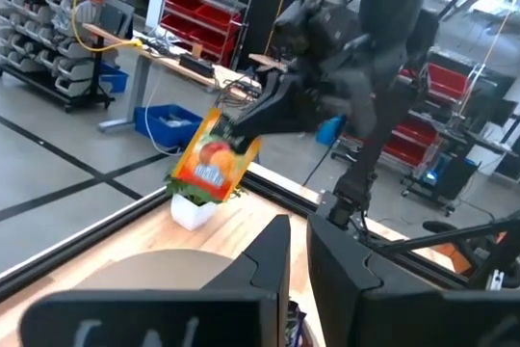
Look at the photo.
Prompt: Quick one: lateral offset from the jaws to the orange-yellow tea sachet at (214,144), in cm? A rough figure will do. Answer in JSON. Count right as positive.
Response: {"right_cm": -7}

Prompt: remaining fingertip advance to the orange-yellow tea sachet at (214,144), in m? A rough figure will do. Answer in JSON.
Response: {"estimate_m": 0.22}

